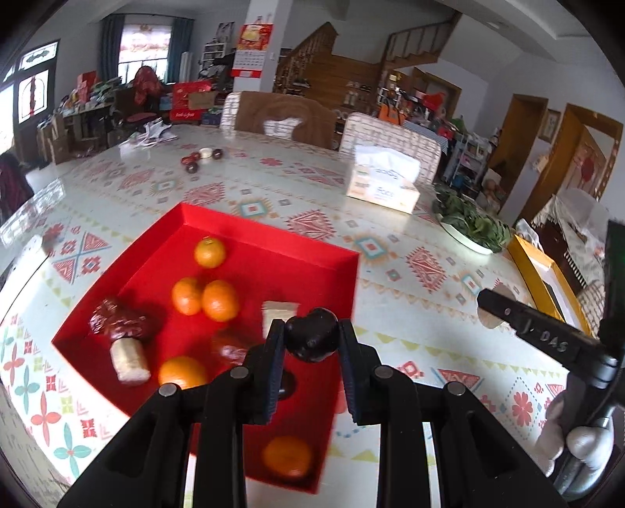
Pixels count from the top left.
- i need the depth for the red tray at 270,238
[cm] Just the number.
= 27.9
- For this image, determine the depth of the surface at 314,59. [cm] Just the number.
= 319.2
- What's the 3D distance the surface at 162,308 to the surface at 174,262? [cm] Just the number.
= 6.4
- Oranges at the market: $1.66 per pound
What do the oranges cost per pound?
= The oranges cost $1.66 per pound.
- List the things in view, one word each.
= Tray, oranges, tissues, greens, table, chairs, stairs, gripper, calendar, window
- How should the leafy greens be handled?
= Gently, without crushing the leaves
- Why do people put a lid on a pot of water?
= A lid traps heat so the water boils faster.
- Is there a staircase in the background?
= Yes, a wooden one
